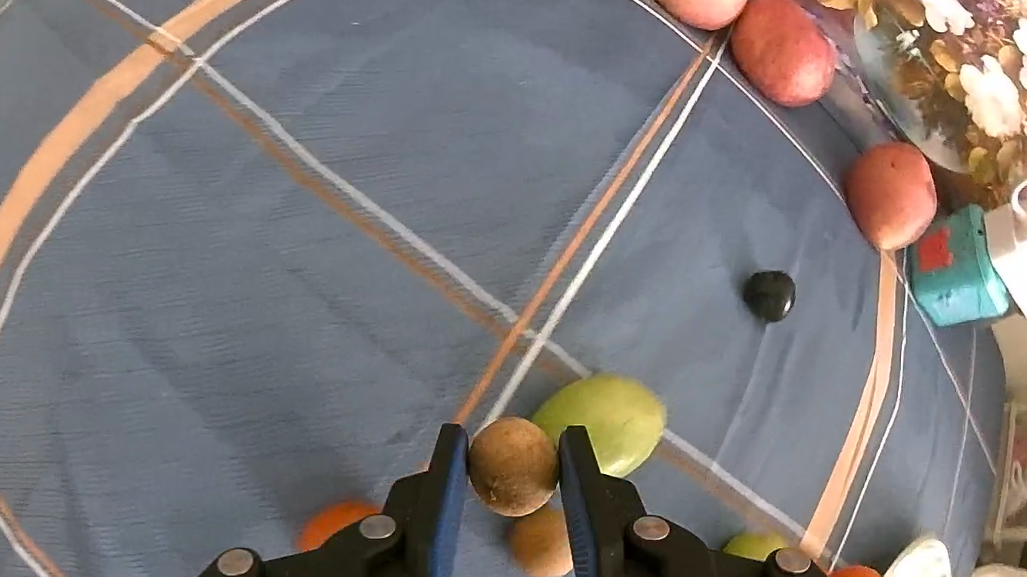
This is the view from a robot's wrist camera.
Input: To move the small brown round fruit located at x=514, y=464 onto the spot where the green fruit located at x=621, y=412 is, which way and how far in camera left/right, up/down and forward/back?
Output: right: 1.4 in, up: 0.1 in, forward: 1.8 in
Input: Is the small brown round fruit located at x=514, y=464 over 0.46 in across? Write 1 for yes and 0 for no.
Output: 1
